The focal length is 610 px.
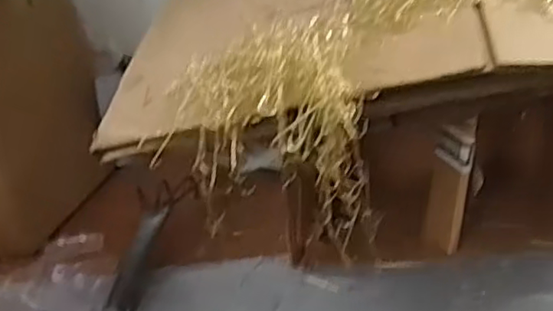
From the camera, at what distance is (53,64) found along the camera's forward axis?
1020mm

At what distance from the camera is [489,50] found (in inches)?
18.38

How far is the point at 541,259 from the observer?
626mm

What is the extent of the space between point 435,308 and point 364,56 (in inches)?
10.49

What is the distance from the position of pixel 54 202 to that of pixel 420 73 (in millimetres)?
685

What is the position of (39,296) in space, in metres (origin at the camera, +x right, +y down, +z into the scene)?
(-0.237, 0.148, 0.679)

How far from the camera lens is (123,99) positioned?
1.990 feet

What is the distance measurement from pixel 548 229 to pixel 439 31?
0.906ft

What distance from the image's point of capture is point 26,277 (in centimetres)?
70.7

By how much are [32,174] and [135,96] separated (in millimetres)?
405

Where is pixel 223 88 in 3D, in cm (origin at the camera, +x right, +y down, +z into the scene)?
(-3.9, -5.3, 52.5)

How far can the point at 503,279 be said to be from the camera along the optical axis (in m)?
0.610

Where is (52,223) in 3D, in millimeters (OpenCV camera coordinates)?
(-321, 105, 986)

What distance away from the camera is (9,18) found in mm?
937

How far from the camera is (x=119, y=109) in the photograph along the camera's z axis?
59.5 cm

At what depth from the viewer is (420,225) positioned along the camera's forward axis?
71.7 centimetres
